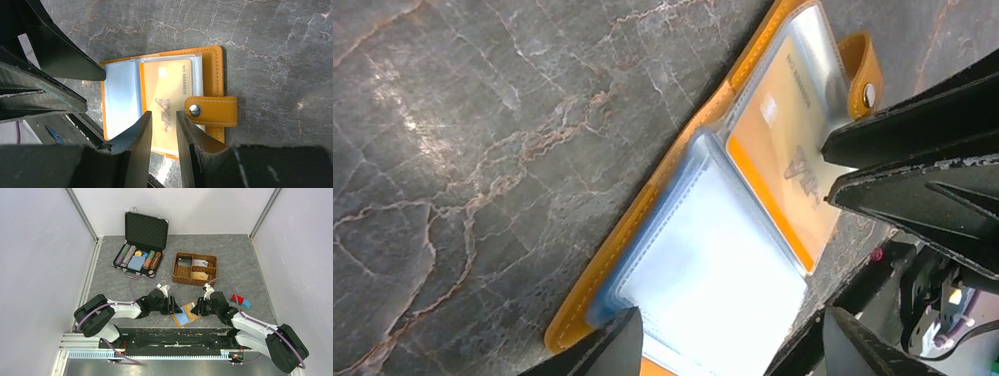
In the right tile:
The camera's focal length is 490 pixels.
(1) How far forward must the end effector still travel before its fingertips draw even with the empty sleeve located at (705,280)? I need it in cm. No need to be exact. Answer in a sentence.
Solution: The axial distance from the jaws to the empty sleeve located at (705,280) is 2 centimeters.
